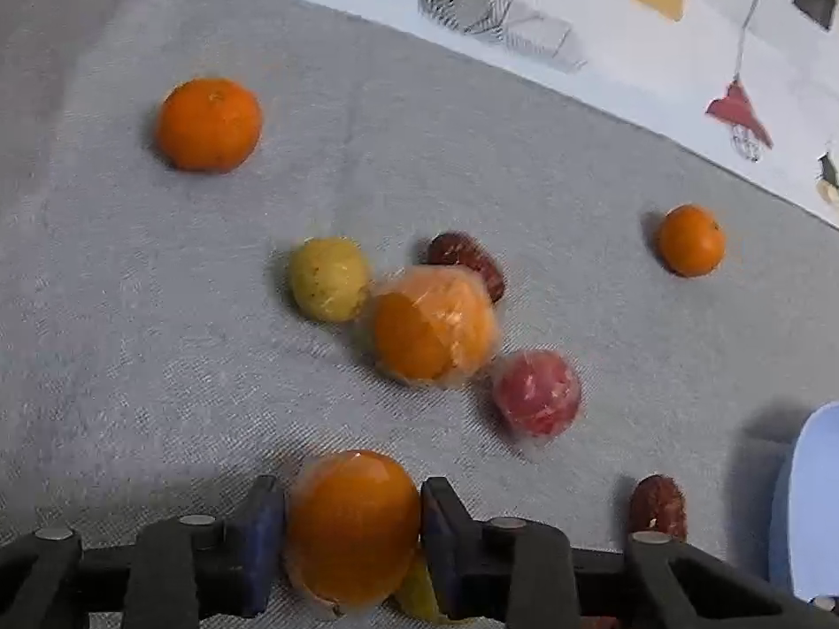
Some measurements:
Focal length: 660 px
The orange fruit near [687, 238] is the target; the vertical direction the small orange near [210, 118] needs to travel in the image is down.
Moving the orange fruit near [687, 238] over to the yellow fruit near [328, 274] requires a horizontal shift in the frame to the left.
Which way the red fruit near [534, 386] moves to reach the yellow fruit near [328, 274], left or right in the image: left.
